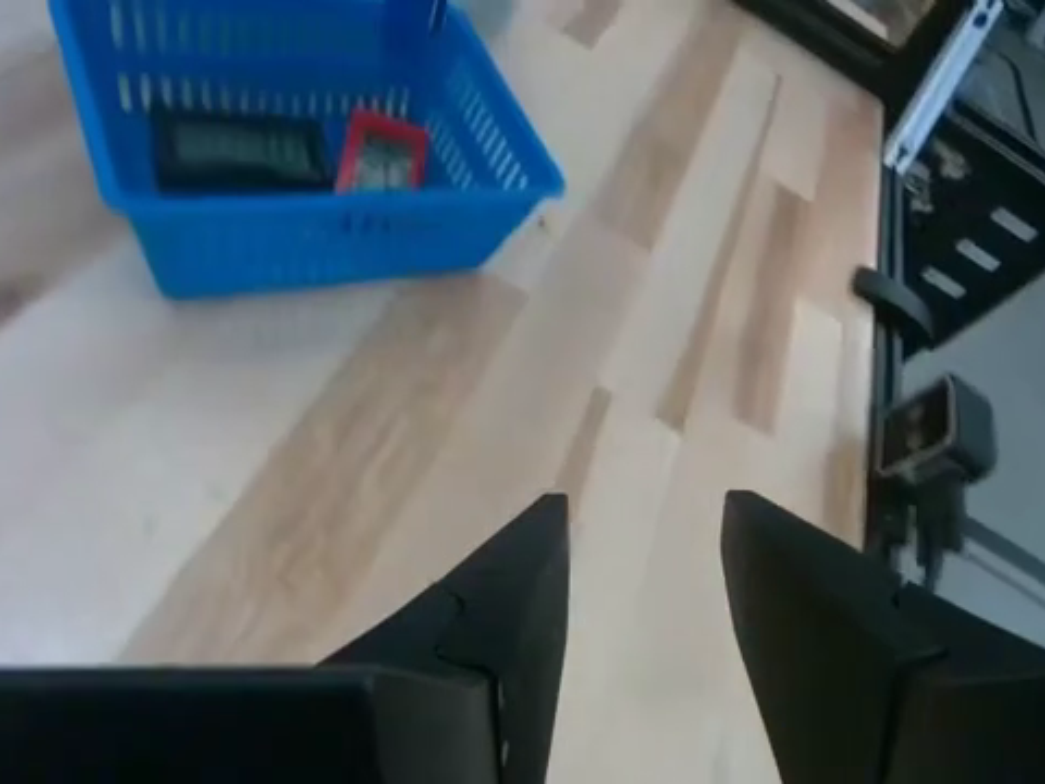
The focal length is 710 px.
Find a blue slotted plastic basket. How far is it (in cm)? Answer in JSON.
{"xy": [312, 57], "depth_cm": 29.1}
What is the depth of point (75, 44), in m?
0.212
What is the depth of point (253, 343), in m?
0.248
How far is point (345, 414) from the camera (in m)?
0.248
